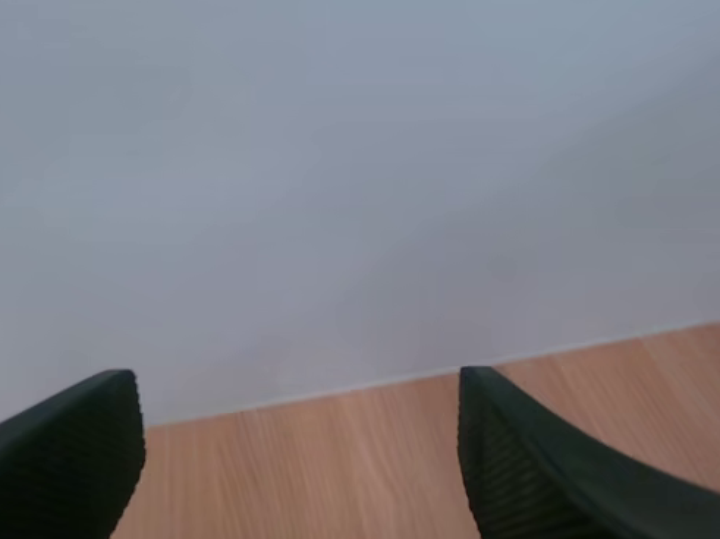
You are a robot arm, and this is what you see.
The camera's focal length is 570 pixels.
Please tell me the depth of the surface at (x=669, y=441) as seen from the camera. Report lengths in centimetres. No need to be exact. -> 43
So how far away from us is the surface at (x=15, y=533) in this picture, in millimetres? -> 80
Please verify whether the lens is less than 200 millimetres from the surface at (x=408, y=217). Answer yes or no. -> No.
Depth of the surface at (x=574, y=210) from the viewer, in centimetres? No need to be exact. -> 34
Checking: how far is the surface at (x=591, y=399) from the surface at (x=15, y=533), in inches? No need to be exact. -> 17
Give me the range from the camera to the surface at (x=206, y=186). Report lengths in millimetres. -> 261
